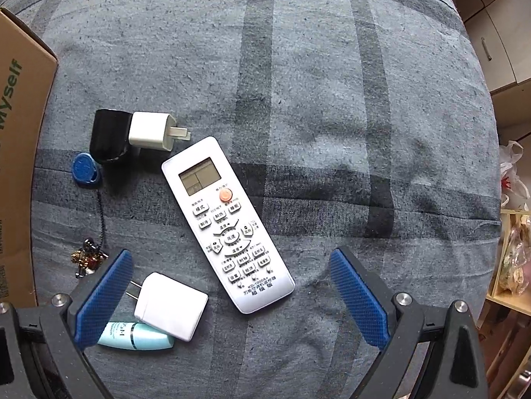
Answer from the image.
Question: If y grows downward from the top of the photo, does the white charger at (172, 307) have a bigger y than the remote? Answer in JSON.
Answer: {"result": "yes"}

Question: Reading the photo as a north-up map, which of the white charger or the remote would you reach first when walking in from its southern edge? Answer in JSON.
Answer: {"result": "the white charger"}

